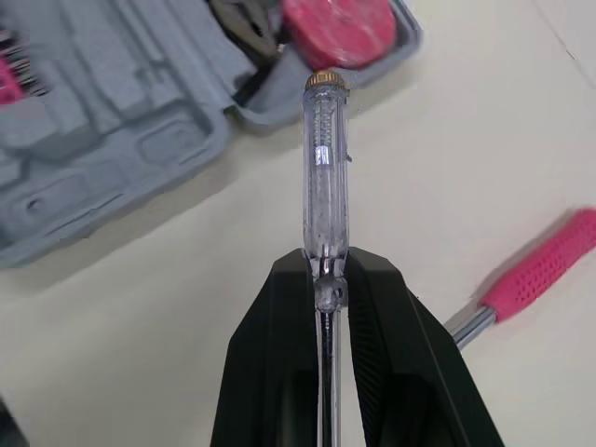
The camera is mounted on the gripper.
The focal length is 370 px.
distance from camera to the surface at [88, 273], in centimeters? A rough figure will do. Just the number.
16
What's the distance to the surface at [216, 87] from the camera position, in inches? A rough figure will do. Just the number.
7
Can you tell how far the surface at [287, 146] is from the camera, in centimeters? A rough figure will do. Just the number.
19
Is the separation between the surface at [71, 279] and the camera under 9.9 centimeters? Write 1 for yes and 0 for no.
0
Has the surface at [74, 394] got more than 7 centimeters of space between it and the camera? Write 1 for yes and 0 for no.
1
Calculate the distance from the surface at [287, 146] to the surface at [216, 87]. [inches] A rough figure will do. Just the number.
2
